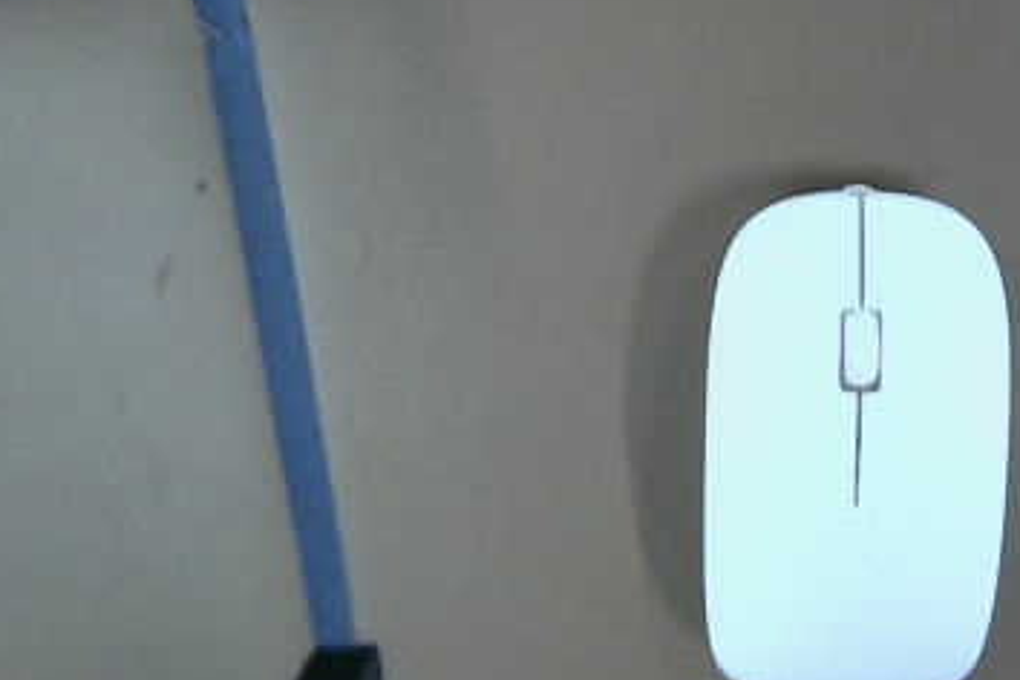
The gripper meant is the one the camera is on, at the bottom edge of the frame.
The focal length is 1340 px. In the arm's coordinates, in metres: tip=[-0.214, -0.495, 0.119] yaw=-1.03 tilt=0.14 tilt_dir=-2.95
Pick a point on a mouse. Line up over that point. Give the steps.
Mouse: pixel (857, 448)
Spot straight below the gripper: (770, 370)
Offset right in the picture: about 0.015 m
Offset up in the picture: about -0.015 m
Picture right, in the arm's axes = (cos(yaw), sin(yaw)) = (cos(-1.03), sin(-1.03)) = (0.515, -0.857)
Picture up, in the arm's axes = (-sin(yaw), cos(yaw)) = (0.857, 0.515)
Move = offset right * picture right + offset up * picture up = 0.015 * (0.515, -0.857) + (-0.015) * (0.857, 0.515) = (-0.005, -0.021) m
New position = tip + move = (-0.214, -0.495) + (-0.005, -0.021) = (-0.219, -0.516) m
Distance to move = sqrt((-0.005)^2 + (-0.021)^2) = 0.022 m
Lined up before moving (within 0.02 m)? 0.022 >= 0.02, so no
